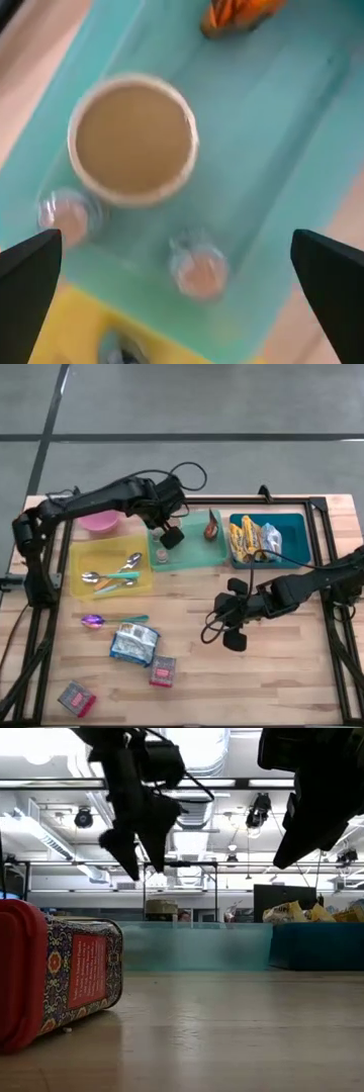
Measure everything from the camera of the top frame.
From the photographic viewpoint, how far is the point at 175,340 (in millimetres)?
262

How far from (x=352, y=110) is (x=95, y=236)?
0.226 meters

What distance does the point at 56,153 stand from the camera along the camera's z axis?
0.821ft

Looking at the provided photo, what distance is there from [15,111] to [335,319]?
250mm

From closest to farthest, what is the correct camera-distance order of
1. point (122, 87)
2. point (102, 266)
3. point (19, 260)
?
point (19, 260), point (122, 87), point (102, 266)

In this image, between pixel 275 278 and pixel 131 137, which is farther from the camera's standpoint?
pixel 275 278

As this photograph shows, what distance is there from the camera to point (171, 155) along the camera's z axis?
0.148 metres

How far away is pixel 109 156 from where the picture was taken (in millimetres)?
147

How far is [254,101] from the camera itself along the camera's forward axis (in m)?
0.264

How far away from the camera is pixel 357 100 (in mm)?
273

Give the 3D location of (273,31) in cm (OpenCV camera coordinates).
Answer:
(7.1, -11.8, 26.5)

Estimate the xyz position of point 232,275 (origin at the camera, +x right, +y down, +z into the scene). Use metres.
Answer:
(0.040, 0.075, 0.266)

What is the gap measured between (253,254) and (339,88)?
5.81 inches

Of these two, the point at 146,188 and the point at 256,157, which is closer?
the point at 146,188

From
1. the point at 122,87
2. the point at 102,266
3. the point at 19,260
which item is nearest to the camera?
the point at 19,260

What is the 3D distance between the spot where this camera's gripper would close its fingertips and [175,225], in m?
0.152

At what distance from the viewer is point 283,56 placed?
0.266 meters

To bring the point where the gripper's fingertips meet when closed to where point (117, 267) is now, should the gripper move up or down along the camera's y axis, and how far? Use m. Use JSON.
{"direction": "down", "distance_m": 0.048}

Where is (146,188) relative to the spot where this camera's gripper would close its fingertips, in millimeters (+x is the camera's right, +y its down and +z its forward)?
(-15, -17, 38)

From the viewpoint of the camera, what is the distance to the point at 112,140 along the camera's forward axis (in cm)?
14.7

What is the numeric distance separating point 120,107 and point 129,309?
0.581 feet

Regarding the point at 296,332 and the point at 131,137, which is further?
the point at 296,332

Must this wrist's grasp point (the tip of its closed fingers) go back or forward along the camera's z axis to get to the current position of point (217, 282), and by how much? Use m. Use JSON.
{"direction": "forward", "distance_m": 0.093}

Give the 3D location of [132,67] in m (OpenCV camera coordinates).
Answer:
(-0.040, -0.090, 0.254)

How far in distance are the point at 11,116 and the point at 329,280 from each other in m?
0.246

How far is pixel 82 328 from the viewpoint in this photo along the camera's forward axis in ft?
0.831

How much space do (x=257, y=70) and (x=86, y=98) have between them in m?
0.166
